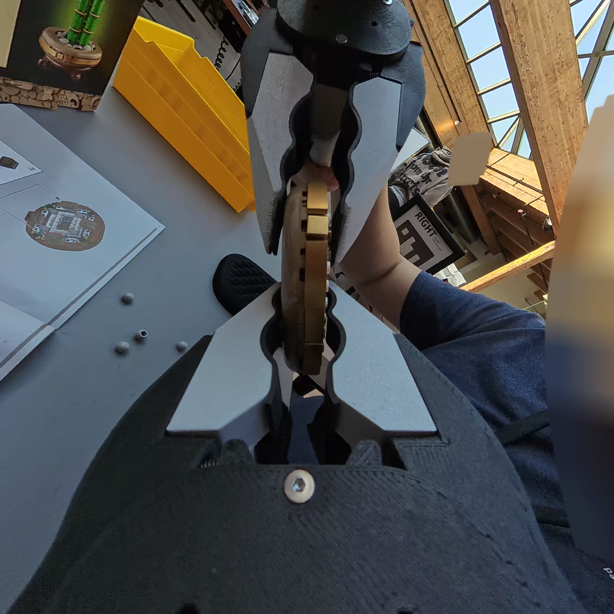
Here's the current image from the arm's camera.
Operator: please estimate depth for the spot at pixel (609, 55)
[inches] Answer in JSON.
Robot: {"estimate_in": 163.8}
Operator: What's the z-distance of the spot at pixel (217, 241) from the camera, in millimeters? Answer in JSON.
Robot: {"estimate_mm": 433}
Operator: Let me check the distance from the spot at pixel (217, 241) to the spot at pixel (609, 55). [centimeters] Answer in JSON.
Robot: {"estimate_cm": 740.3}
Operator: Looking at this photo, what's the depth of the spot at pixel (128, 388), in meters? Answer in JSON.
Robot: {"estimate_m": 0.229}
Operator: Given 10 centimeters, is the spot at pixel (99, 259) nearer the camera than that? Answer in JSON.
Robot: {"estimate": false}
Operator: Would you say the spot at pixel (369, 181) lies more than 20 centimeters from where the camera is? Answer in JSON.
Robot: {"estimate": false}
